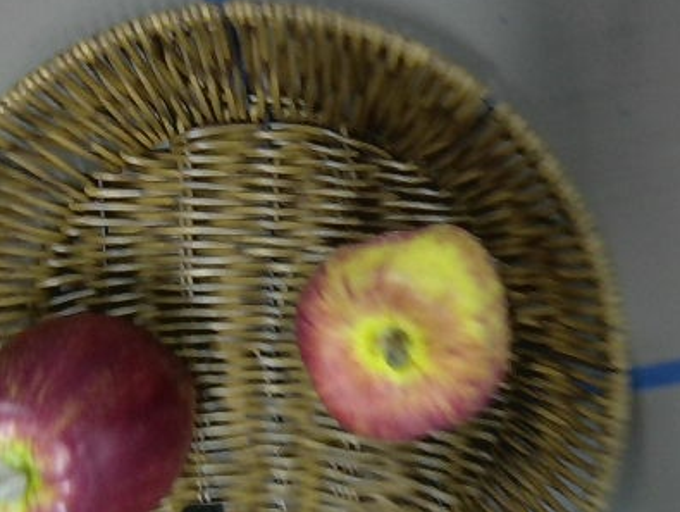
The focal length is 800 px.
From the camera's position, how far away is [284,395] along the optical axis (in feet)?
1.003

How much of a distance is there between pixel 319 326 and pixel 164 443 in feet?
0.219

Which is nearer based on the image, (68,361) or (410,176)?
(68,361)

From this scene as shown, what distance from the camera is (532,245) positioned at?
0.897 feet

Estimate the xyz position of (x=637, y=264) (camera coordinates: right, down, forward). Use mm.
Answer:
(112, 3, 293)

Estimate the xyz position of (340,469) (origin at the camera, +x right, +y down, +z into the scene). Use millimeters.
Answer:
(0, 83, 309)

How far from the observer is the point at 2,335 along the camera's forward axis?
0.293 meters

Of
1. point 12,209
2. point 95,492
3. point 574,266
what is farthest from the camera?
point 12,209

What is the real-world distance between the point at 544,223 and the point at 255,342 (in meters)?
0.116

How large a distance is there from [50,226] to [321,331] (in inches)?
4.67

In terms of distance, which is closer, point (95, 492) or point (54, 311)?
point (95, 492)

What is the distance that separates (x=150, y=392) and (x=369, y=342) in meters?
0.074

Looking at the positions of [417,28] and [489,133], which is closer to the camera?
[489,133]

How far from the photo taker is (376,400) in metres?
0.239

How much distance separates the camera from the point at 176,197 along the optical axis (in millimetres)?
296

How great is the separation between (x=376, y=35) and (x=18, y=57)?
139 mm

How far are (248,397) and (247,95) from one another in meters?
0.112

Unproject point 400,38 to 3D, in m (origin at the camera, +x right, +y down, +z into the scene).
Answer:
(0.019, -0.067, 0.248)

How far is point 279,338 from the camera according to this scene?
302 mm

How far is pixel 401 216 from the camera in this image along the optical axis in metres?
0.291

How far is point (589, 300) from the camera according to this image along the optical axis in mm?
264

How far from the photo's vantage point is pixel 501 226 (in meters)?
0.280

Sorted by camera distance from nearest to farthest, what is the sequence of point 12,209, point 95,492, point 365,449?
point 95,492
point 12,209
point 365,449
